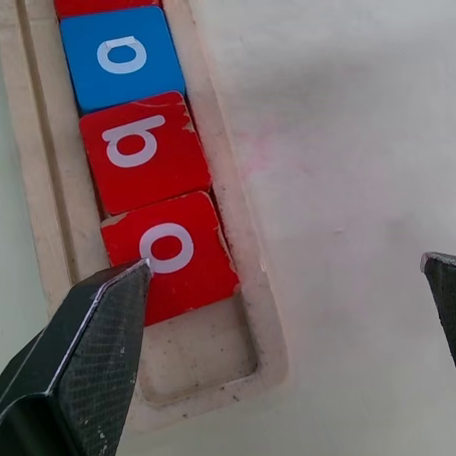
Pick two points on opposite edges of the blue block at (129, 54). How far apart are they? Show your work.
True size: about 3.1 cm
Edge pixels: (70, 67), (174, 46)
Size in the image = sqrt((174 - 70)^2 + (67 - 46)^2) = 106 px
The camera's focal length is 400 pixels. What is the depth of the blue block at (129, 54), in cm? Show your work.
Distance from the camera = focal length * true size / size in the image = 400 * 3.1 / 106 = 11.7 cm
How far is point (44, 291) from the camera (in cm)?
10.3
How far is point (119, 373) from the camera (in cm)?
7.4
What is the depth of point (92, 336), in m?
0.065
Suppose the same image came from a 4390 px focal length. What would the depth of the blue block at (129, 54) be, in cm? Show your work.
Distance from the camera = focal length * true size / size in the image = 4390 * 3.1 / 106 = 128.4 cm
